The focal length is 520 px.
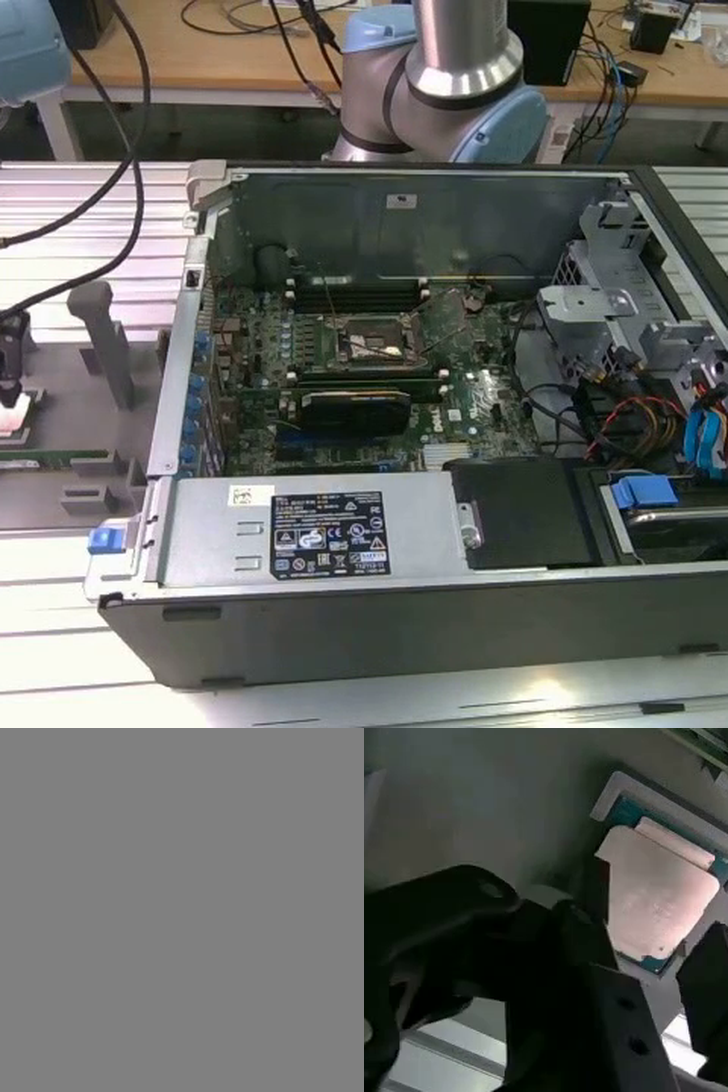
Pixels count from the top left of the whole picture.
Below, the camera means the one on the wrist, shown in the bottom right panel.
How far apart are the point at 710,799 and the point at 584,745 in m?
0.046

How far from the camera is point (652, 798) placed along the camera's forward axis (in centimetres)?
16.6

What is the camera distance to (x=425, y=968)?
100 mm

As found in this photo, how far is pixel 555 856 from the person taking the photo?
0.192 m

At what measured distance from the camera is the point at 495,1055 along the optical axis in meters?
0.252

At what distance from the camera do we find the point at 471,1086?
0.868ft

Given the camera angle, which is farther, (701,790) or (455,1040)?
(455,1040)

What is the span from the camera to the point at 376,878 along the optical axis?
0.208 m

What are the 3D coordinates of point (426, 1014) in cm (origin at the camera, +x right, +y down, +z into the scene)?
(-2.3, 2.1, 10.4)

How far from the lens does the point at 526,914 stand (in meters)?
0.116

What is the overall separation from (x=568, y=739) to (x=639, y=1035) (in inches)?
4.70

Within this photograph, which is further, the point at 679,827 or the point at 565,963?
the point at 679,827

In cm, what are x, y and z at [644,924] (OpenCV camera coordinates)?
(3.5, 0.5, 18.3)

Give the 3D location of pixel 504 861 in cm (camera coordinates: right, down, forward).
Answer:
(-1.5, -1.8, 19.6)

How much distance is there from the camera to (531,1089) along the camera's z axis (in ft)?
0.242

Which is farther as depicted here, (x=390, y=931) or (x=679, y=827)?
(x=679, y=827)

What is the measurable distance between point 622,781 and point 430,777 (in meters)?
0.067

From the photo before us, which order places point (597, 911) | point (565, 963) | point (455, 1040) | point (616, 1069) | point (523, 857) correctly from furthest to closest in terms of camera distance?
1. point (455, 1040)
2. point (523, 857)
3. point (597, 911)
4. point (565, 963)
5. point (616, 1069)

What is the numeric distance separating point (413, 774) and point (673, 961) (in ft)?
0.370

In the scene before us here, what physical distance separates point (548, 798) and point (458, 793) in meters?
0.031

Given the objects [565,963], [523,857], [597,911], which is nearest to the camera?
[565,963]

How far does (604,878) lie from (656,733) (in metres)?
0.060

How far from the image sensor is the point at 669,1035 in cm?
22.9
